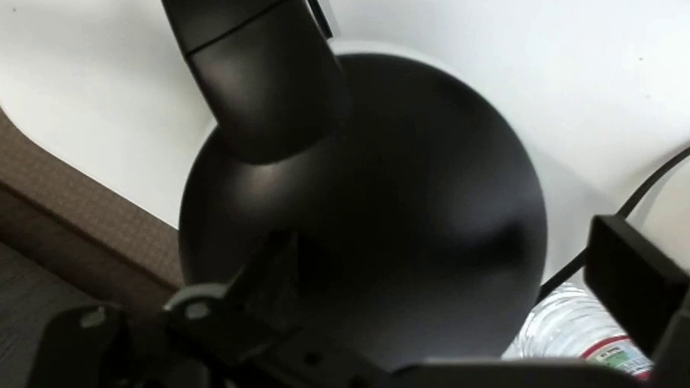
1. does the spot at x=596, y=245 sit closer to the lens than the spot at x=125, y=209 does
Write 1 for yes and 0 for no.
1
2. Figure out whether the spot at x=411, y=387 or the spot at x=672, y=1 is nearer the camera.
spot at x=411, y=387
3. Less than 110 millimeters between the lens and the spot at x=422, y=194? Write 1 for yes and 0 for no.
0
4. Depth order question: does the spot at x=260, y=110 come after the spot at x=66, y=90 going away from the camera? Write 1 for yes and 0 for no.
0
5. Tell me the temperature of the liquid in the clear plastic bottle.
Can't tell from the photo.
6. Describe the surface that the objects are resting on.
They are on a smooth white surface, like a tabletop.
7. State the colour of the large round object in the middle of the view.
The large round object is black.
